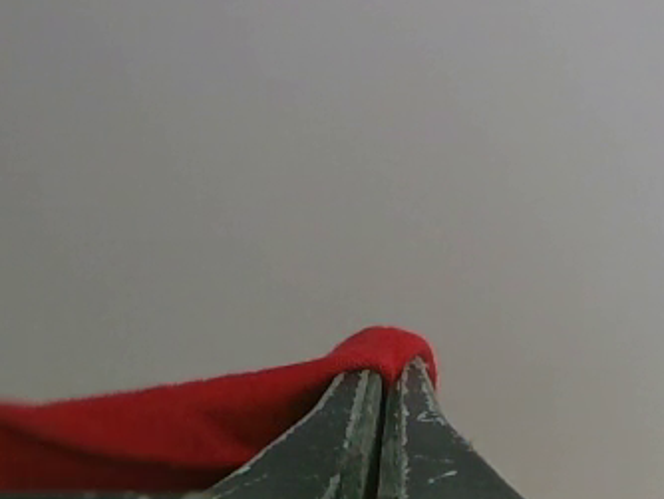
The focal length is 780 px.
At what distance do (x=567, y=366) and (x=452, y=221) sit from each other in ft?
0.56

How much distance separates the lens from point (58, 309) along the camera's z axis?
51.7 centimetres

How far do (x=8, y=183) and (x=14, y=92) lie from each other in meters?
0.06

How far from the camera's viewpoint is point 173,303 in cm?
51.9

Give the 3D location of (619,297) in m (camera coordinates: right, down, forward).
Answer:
(0.202, 0.033, 0.529)

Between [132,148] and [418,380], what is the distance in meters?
0.35

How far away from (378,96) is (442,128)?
0.04m

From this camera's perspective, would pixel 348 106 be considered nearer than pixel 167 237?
Yes

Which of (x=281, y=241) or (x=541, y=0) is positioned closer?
(x=541, y=0)

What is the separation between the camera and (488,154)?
1.489 feet

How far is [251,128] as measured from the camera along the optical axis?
0.44 m

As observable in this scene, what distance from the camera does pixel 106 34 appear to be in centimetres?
40.6

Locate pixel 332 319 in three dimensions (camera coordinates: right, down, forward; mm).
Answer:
(2, 47, 532)

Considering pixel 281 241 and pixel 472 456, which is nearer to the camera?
pixel 472 456

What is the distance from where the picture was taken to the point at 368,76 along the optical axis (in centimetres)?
42.2

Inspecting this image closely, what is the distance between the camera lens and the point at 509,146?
0.45 m

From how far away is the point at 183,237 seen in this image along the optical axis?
0.49 metres

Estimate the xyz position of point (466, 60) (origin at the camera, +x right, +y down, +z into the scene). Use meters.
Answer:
(0.072, -0.101, 0.416)

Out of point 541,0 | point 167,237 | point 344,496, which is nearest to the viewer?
point 344,496

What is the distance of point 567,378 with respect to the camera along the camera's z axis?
581mm

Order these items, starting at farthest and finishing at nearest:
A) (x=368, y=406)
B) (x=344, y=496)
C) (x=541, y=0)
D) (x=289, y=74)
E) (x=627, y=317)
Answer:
(x=627, y=317) > (x=289, y=74) > (x=541, y=0) > (x=368, y=406) > (x=344, y=496)

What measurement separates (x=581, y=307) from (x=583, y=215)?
0.08 meters

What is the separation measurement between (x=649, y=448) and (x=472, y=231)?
302 millimetres
